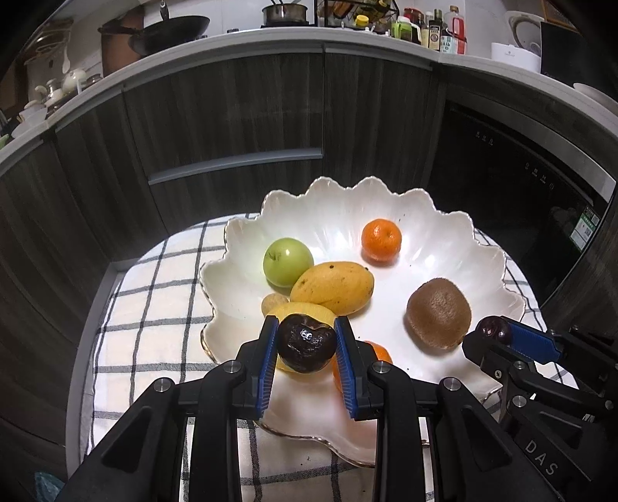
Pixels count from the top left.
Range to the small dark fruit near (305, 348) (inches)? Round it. about 4 inches
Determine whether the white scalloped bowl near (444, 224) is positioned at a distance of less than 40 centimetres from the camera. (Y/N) Y
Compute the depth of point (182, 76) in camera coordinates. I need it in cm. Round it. about 43 centimetres
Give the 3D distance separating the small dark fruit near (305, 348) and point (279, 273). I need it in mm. about 120 millimetres
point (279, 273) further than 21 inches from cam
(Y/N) N
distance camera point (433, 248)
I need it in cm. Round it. about 25 centimetres
